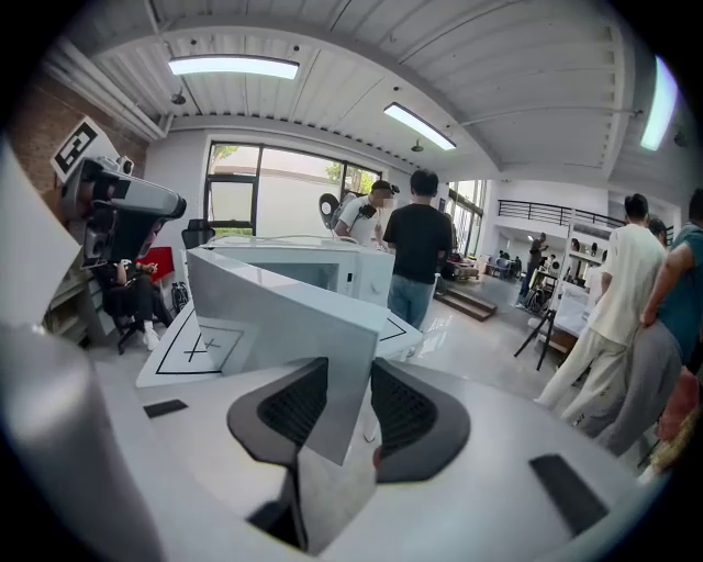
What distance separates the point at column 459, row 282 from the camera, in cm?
Depth: 391.4 centimetres.
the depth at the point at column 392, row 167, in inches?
I'd say 130.1 inches.
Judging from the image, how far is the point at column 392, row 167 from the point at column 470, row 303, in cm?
It comes to 335.5 centimetres.
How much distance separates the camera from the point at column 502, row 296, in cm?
319.0 centimetres from the camera.
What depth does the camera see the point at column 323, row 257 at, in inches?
Looks like 15.2 inches.
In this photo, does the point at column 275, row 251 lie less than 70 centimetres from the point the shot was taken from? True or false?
True.
